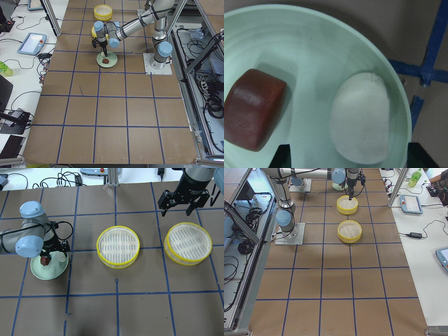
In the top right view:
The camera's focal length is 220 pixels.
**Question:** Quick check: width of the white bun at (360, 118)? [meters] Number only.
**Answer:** 0.043

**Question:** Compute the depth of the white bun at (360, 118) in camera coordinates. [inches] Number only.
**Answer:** 6.1

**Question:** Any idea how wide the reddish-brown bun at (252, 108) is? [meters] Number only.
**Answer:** 0.041

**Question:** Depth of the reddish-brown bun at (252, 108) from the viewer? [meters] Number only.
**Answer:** 0.153

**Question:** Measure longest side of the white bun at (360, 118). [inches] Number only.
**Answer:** 2.7

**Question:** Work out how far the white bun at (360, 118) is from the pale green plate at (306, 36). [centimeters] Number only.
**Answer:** 7.4

